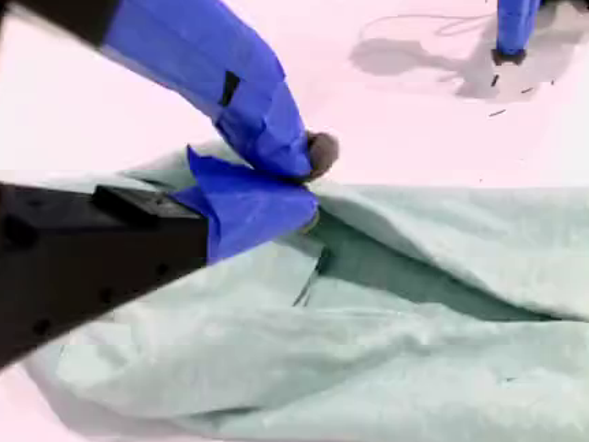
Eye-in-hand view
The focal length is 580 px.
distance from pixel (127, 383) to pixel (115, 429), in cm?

approx. 2.4 cm

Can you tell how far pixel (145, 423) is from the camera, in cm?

approx. 22.1 cm

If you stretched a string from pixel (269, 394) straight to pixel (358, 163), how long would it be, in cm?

approx. 17.6 cm

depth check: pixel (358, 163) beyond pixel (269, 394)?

yes

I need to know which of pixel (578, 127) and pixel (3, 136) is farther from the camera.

pixel (3, 136)

